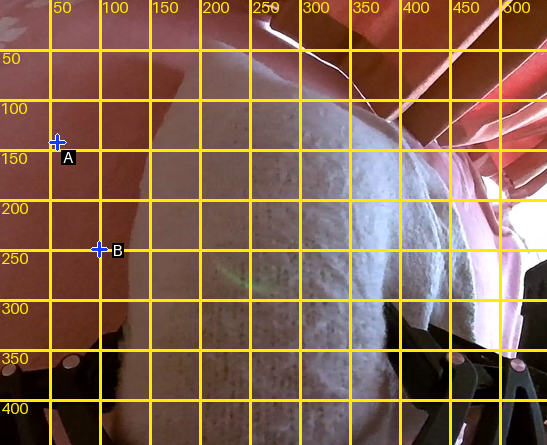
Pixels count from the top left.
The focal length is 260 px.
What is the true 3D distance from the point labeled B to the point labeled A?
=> 8.3 cm
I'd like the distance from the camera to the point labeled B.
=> 11.6 cm
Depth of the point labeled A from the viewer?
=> 12.2 cm
